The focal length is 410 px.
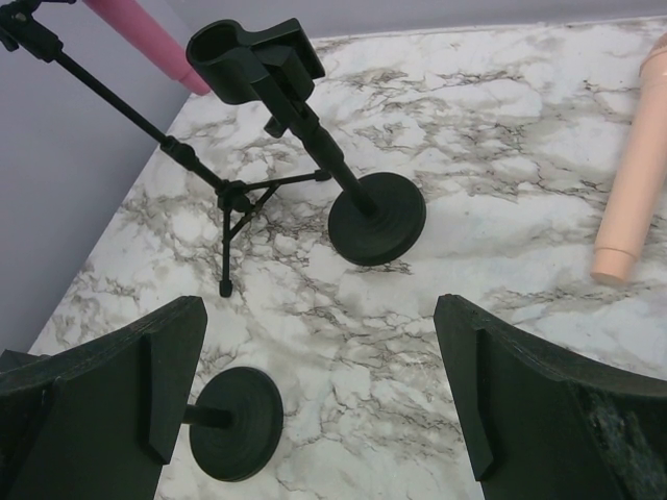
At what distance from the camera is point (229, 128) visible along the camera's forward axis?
656 millimetres

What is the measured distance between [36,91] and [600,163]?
75.6 cm

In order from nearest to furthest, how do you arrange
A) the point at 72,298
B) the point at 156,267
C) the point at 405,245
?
the point at 405,245 → the point at 156,267 → the point at 72,298

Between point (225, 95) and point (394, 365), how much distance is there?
26.7 cm

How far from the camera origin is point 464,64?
494 mm

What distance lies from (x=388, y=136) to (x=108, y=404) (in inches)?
18.09

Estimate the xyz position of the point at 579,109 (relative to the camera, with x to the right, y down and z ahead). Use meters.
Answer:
(0.241, -0.141, 0.401)

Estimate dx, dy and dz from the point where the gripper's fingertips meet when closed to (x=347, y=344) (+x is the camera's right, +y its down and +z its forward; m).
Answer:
(0.017, 0.071, 0.256)

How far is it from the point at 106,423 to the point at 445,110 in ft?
1.55

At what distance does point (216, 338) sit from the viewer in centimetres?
48.3

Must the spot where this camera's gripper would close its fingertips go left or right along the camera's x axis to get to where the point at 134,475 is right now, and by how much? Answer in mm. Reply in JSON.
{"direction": "left", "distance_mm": 43}

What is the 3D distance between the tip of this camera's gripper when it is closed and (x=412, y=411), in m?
0.24

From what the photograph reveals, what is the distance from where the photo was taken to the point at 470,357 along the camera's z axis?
0.11 metres

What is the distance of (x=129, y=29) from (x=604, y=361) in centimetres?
50.4

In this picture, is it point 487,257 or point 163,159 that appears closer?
point 487,257

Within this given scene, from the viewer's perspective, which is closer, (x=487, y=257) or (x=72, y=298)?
(x=487, y=257)

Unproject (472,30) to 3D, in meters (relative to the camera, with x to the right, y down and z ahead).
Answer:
(0.172, -0.280, 0.511)

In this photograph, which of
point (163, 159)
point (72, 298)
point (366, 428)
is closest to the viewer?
point (366, 428)

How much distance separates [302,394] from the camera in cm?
40.4

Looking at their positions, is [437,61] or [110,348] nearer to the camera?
[110,348]

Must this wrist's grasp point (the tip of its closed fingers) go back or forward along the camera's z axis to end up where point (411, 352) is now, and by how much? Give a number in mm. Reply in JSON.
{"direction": "forward", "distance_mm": 225}

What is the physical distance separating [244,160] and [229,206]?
0.12 meters

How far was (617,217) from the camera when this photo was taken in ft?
1.04

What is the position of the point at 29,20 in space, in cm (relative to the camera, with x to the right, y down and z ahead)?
(-23.0, -17.4, 30.4)

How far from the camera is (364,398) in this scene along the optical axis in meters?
0.38

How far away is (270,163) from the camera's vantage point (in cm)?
57.5

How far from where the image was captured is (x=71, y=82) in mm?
648
